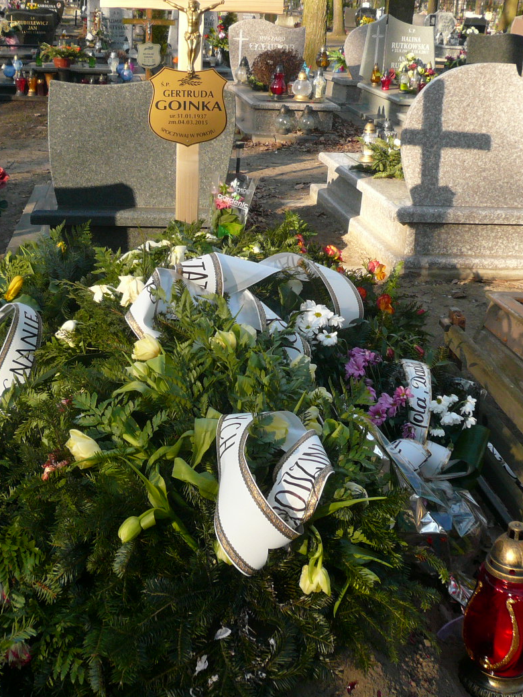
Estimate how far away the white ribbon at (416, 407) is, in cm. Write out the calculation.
Edges: (412, 359), (423, 445)
True size ≈ 25.4 cm
Size in pixels = √((423 - 412)² + (445 - 359)²) = 87 px
Focal length ≈ 870 px
Depth = focal length × true size / size in pixels = 870 × 25.4 / 87 = 254.0 cm
